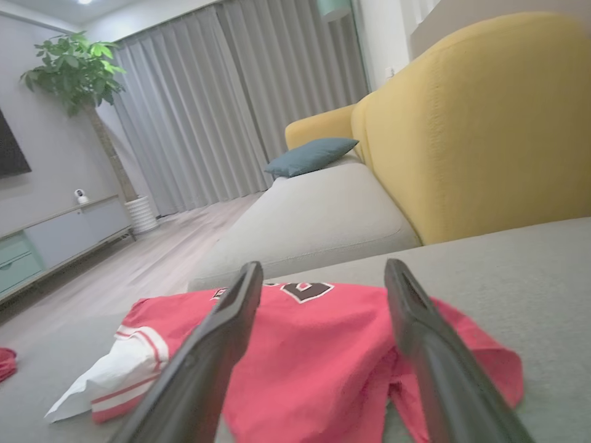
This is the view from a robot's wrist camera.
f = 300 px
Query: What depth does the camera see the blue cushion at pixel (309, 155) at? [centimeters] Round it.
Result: 176 centimeters
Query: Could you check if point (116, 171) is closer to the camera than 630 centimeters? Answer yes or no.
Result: Yes
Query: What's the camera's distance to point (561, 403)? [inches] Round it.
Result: 7 inches
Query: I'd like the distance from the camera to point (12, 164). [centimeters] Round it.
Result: 247 centimeters
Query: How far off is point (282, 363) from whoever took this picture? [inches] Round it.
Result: 9 inches
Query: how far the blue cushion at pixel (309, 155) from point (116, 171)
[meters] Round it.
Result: 2.56 meters
